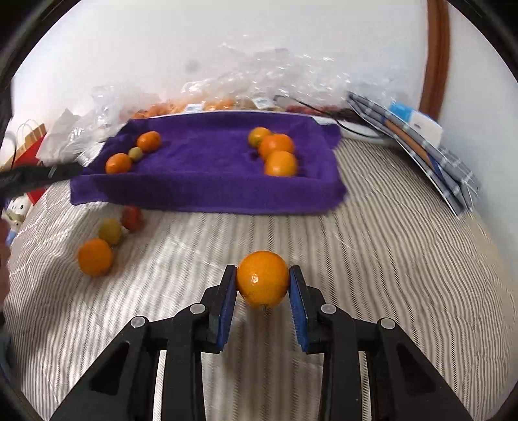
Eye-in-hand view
### If x runs from the photo's left edge rightward, is the orange at (263, 277)'s x minus the green fruit at (110, 231)'s x negative?
no

### If I'm looking into the lens and want the orange at (263, 277) moved next to the green fruit at (110, 231), do I move it to my left or right?
right

